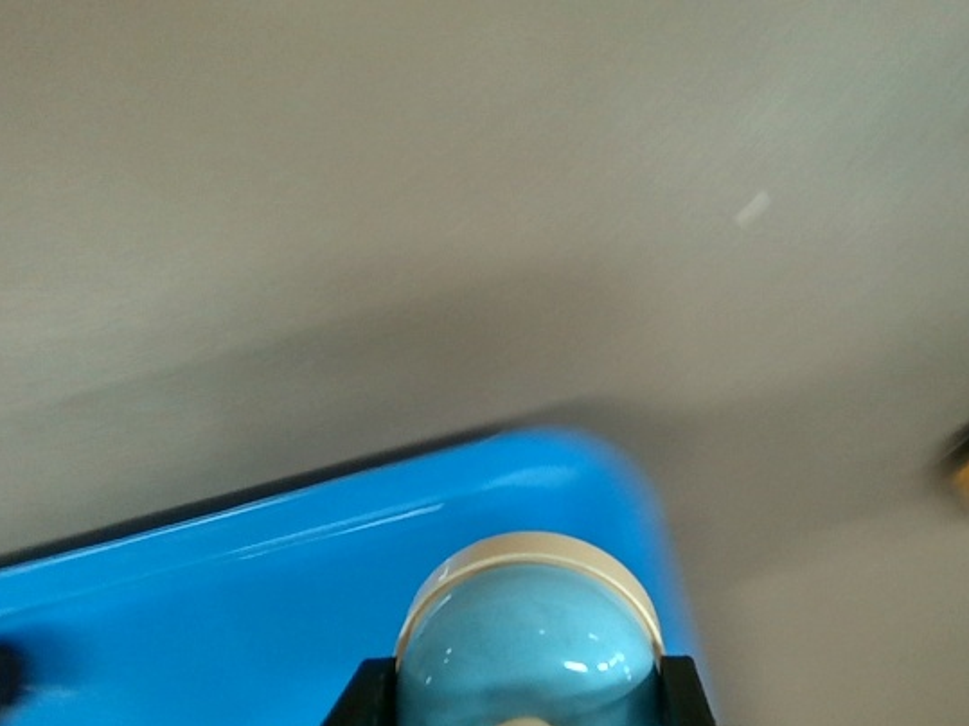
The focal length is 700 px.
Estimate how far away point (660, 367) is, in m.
0.230
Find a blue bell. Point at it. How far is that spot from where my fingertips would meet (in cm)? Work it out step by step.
Where the fingertips would meet: pixel (526, 687), depth ≈ 16.4 cm
Blue bell: pixel (527, 690), depth ≈ 13.3 cm
Forward = object depth − fingertip depth = 13.3 − 16.4 = -3.1 cm
Right of the fingertips ≈ 0.2 cm
Down from the fingertips ≈ -1.0 cm
Straight-line distance = √(forward² + right² + down²) = √((-3.1)² + 0.2² + (-1.0)²) = 3.3 cm
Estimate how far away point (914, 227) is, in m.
0.218
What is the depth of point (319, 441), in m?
0.236
